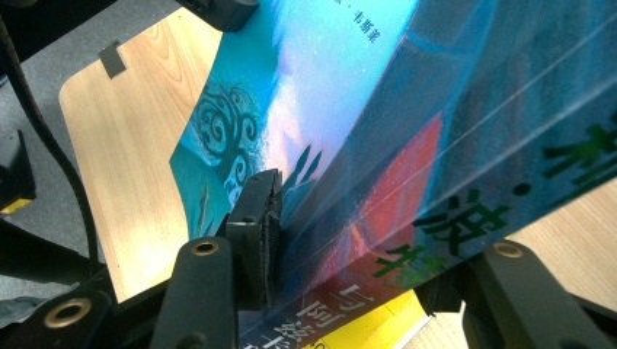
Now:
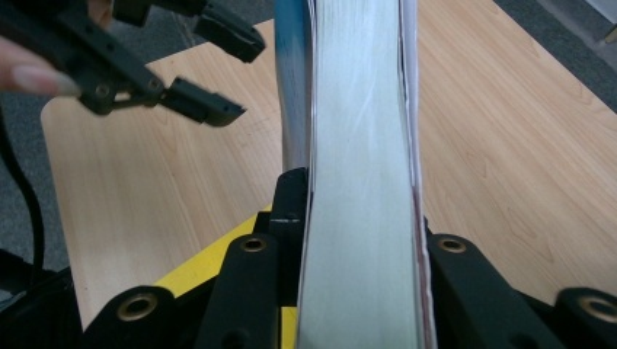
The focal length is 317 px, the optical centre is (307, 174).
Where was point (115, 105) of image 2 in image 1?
moved
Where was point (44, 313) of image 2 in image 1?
hidden
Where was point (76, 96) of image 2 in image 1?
moved
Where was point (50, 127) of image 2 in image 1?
[67, 107]
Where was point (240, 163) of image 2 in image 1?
hidden
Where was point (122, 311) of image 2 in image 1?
on the gripper
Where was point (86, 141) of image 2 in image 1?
[103, 114]
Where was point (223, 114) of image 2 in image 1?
moved
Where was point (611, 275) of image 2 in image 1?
out of view
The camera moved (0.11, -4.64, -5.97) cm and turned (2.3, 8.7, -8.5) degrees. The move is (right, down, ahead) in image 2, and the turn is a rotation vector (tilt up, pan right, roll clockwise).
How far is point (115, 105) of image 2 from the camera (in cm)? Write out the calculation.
Match in image 1: it moved, so can't triangulate
Depth by eye ~ 14.6 cm
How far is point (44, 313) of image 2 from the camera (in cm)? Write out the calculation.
Match in image 1: hidden, so can't triangulate
Depth by eye ~ 33.0 cm
